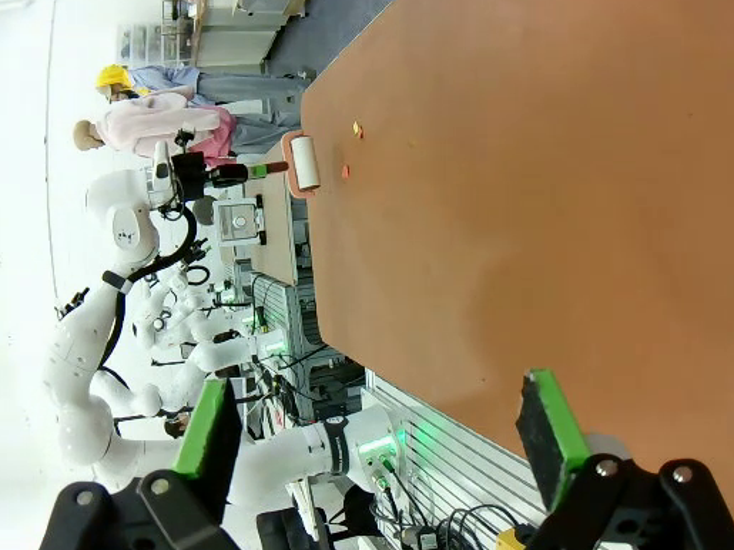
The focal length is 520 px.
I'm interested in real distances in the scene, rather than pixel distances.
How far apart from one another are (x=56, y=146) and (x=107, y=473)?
3363 mm

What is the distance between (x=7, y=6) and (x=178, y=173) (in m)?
3.808

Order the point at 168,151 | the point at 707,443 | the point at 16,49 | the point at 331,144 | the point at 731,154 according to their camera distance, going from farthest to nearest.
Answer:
the point at 16,49 → the point at 331,144 → the point at 168,151 → the point at 707,443 → the point at 731,154

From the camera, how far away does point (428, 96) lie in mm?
636

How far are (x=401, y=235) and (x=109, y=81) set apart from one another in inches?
123.33

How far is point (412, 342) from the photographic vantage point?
0.769m

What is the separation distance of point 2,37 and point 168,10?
4.674 ft

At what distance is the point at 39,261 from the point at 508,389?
3.772m

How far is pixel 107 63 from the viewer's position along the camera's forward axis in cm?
343.0

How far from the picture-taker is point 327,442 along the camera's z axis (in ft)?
3.620

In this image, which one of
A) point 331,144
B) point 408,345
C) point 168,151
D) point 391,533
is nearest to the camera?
point 408,345

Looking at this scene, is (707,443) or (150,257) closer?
(707,443)

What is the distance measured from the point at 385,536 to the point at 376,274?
2.596 ft

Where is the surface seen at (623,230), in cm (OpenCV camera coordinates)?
(20.5, -3.5, 37.7)

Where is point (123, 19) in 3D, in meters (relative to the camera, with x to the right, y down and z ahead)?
(-1.969, -2.024, 3.453)

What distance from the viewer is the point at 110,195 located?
2.868 feet

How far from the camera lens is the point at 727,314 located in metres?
0.291

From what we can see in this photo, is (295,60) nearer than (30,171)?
No

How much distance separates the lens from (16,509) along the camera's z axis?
315.0 centimetres

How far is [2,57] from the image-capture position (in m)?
3.055

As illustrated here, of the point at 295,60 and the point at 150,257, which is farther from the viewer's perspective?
the point at 295,60

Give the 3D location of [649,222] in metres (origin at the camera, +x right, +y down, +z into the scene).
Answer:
(0.214, -0.039, 0.351)

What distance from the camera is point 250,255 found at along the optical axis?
2999mm
